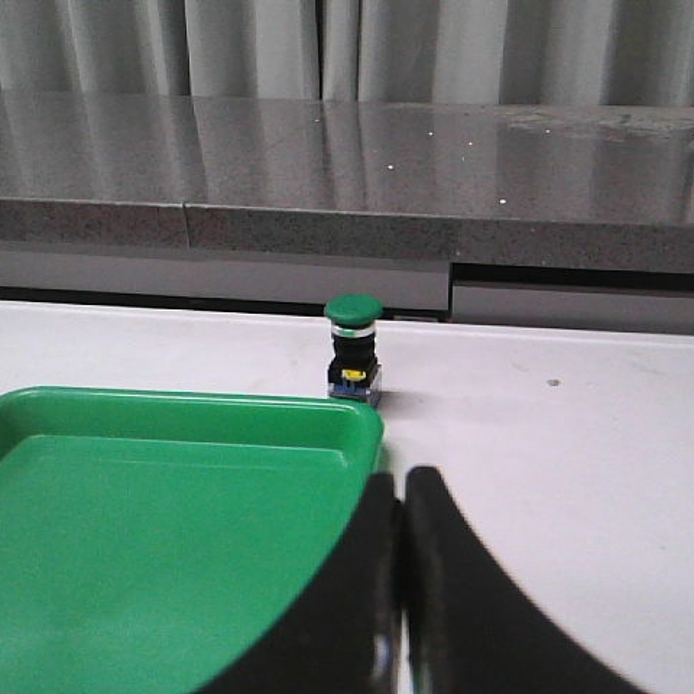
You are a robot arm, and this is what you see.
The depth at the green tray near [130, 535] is 37 centimeters.
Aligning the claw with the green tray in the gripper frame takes 14 centimeters to the left and 16 centimeters down.
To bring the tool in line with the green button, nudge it left.
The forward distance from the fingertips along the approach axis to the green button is 33 centimeters.
